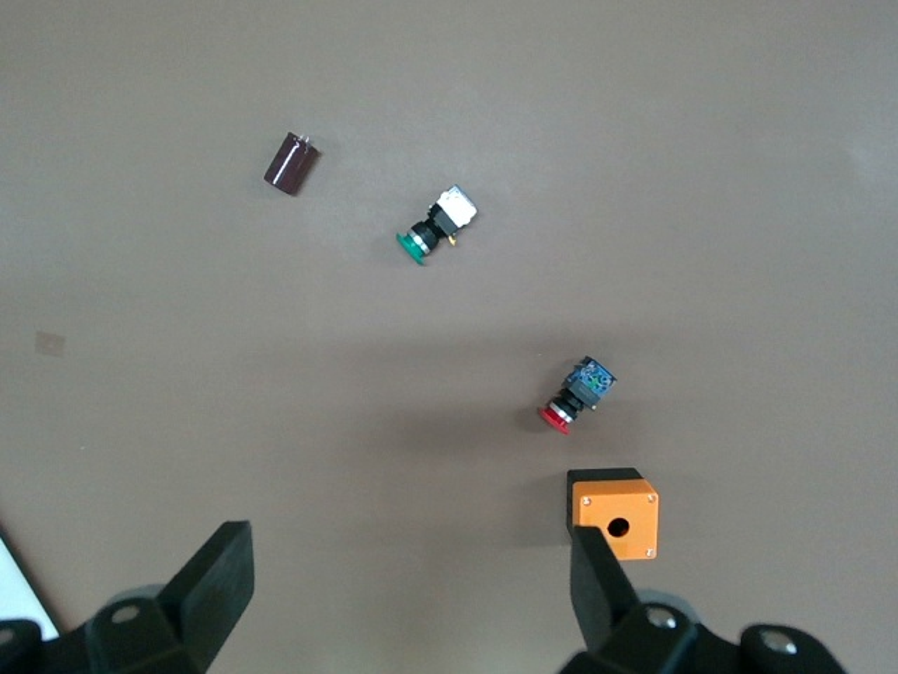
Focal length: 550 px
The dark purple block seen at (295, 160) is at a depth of 510 mm.
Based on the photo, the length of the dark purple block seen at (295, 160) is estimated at 55 mm.
